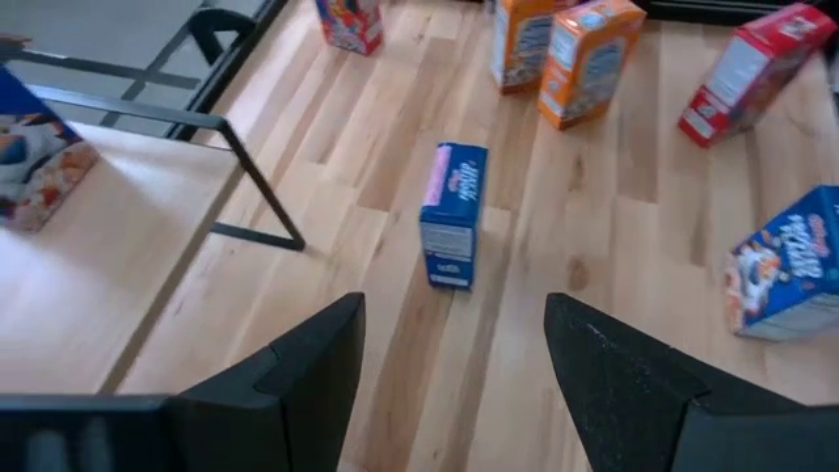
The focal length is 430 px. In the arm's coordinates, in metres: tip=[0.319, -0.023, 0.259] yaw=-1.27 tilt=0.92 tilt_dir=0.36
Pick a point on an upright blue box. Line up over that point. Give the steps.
Upright blue box: at (452, 235)
Where the gripper would land: (463, 446)
Error right in the picture: about 0.000 m
Error up in the picture: about 0.127 m
Picture right, in the arm's axes = (cos(yaw), sin(yaw)) = (cos(-1.27), sin(-1.27)) = (0.296, -0.955)
Picture up, in the arm's axes = (-sin(yaw), cos(yaw)) = (0.955, 0.296)
Move = error right * picture right + error up * picture up = 0.000 * (0.296, -0.955) + 0.127 * (0.955, 0.296) = (0.121, 0.038) m
New position = tip + move = (0.319, -0.023) + (0.121, 0.038) = (0.440, 0.015) m
Length of the move = sqrt(0.121^2 + 0.038^2) = 0.127 m
Already lined up (within 0.02 m)? 0.127 >= 0.02, so no
